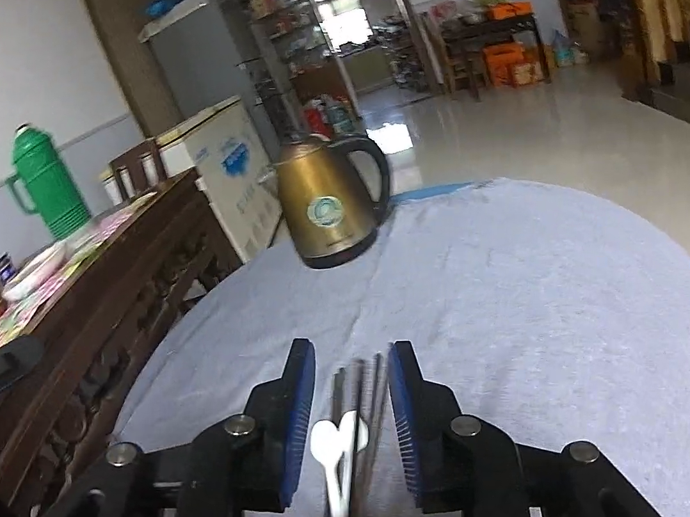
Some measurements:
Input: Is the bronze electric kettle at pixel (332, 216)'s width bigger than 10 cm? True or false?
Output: True
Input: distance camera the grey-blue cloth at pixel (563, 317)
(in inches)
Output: Its depth is about 15.4 in.
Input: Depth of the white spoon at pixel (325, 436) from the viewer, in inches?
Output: I'd estimate 15.1 in.
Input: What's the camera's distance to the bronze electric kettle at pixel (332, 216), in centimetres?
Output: Approximately 64.1 cm.
